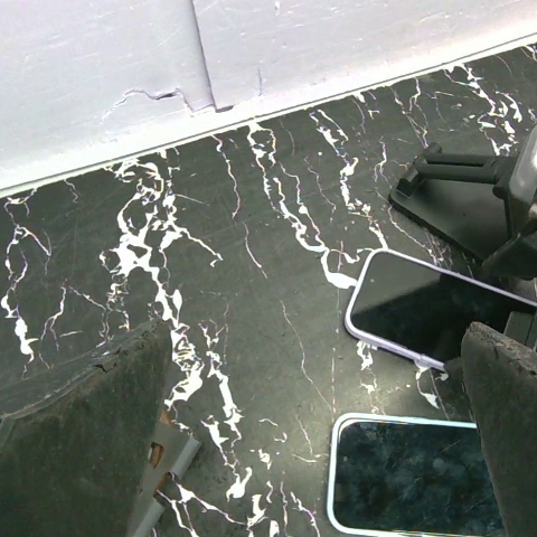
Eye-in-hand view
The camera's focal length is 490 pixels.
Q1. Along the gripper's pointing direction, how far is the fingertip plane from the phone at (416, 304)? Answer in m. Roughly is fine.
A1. 0.14 m

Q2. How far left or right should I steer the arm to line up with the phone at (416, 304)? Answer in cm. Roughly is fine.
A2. right 7 cm

